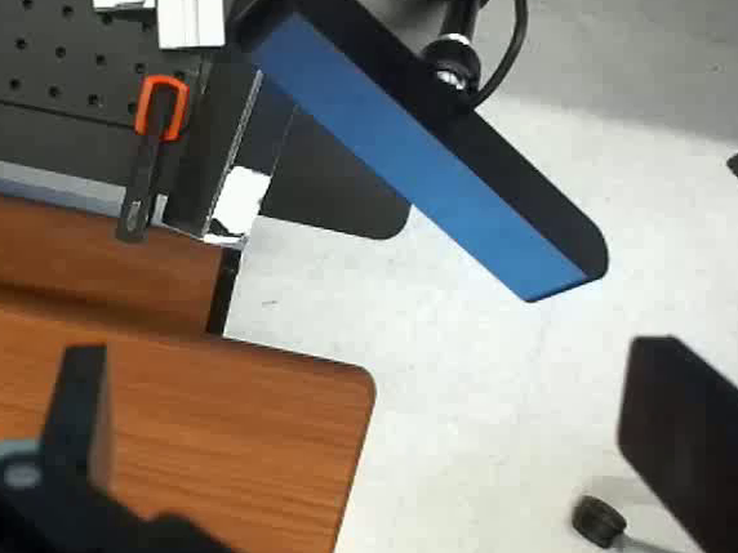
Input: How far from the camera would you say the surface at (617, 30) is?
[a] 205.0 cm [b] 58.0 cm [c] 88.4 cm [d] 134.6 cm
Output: [d] 134.6 cm
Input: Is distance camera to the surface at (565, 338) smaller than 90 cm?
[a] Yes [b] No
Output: [b] No
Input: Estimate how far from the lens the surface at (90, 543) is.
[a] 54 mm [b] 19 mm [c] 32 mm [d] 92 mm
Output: [d] 92 mm
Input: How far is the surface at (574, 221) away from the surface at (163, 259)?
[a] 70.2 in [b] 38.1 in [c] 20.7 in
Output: [b] 38.1 in
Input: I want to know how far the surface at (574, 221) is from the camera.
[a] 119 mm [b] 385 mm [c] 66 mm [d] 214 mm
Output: [b] 385 mm
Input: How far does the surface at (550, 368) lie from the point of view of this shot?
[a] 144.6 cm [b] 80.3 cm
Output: [a] 144.6 cm
